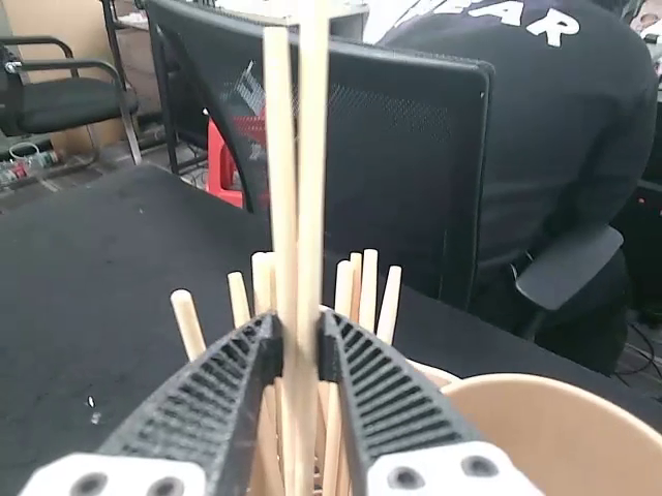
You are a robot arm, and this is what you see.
Find the real distance, not the image one, between the spot at pixel (656, 172) and the spot at pixel (529, 129).
Roughly 0.995 meters.
More than 0.65 meters between the camera and the spot at pixel (656, 172)?
yep
Identify the one closer to the camera: the spot at pixel (539, 142) or the spot at pixel (47, 147).
The spot at pixel (539, 142) is the nearer one.
